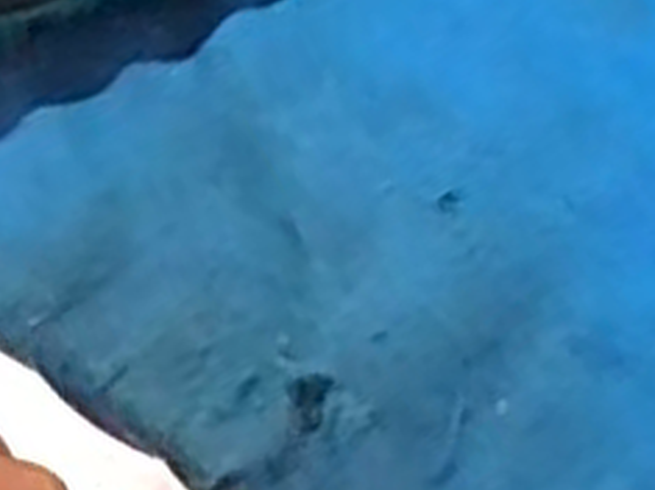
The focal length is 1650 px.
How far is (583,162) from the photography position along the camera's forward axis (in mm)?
378

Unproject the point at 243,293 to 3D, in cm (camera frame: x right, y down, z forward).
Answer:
(-1.8, 1.1, 37.5)

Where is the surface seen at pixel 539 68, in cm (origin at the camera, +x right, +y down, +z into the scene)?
(5.0, -4.2, 38.7)

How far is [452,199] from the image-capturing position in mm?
376

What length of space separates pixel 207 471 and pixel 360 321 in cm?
4.6

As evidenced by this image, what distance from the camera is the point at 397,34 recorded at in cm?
39.3

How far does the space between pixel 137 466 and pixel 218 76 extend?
66.7 centimetres

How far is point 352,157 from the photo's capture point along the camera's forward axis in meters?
0.382

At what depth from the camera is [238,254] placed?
0.377 metres

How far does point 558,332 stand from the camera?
0.365 m

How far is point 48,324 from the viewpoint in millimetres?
377

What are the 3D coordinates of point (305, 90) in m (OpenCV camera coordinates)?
(-0.005, -0.036, 0.389)

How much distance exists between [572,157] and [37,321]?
0.126m

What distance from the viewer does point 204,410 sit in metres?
0.368

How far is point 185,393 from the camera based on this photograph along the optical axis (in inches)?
14.58

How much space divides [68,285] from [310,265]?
0.179ft

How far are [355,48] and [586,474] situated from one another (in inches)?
4.49

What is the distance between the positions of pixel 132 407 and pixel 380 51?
0.100 meters
